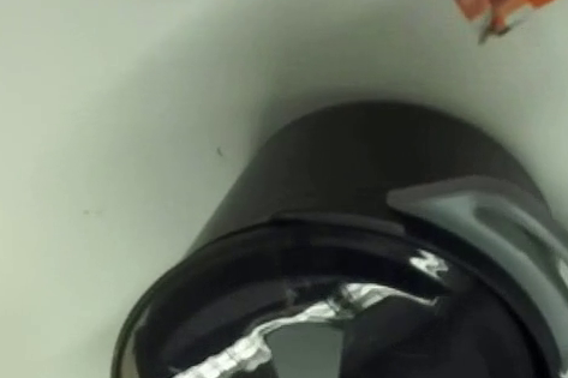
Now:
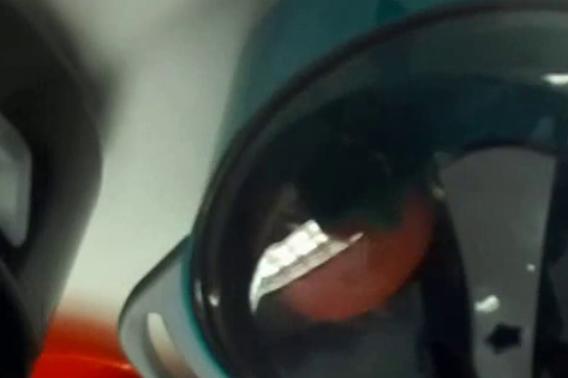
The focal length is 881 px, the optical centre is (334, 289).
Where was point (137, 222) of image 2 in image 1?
hidden
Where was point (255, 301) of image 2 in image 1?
out of view
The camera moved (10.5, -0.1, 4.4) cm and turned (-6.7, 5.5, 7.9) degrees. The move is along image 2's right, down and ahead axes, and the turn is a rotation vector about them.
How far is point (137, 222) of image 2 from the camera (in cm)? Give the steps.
In image 1: hidden, so can't triangulate
Estimated depth ≈ 28.6 cm
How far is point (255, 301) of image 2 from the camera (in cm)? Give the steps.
In image 1: out of view, so can't triangulate
Estimated depth ≈ 17.0 cm
